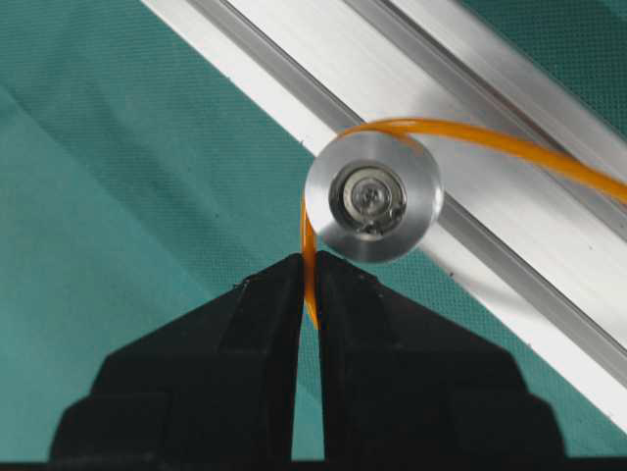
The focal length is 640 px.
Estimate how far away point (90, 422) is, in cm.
6.9
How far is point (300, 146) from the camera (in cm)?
22.5
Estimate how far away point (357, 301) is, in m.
0.11
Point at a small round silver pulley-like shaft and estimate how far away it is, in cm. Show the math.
Pixel: (373, 185)
Opposite edges: (305, 196), (443, 196)
Size in pixels = 443 - 305 = 138 px
True size ≈ 3.3 cm
Depth = focal length * true size / size in pixels = 640 * 3.3 / 138 = 15.3 cm
